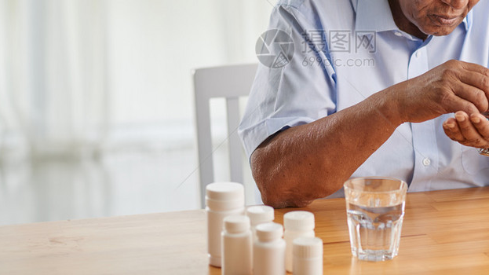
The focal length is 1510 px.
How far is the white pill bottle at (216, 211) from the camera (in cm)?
172.8
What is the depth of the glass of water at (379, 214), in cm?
175.3
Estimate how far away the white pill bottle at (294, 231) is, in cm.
170.1
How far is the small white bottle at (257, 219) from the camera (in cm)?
171.0
